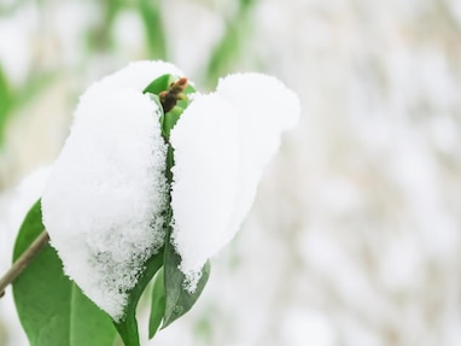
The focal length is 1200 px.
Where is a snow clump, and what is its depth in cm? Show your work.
Location: (109, 187)
Endpoints: (97, 303), (128, 66)
Apparent size = sqrt((128 - 97)**2 + (303 - 66)**2) = 239 px
Real size ~ 4.8 cm
Depth = focal length * real size / apparent size = 1200 * 4.8 / 239 = 24.1 cm
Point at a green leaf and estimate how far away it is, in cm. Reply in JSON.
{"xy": [60, 327], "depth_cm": 28.0}
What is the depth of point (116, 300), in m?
0.244
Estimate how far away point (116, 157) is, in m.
0.243
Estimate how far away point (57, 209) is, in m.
0.242
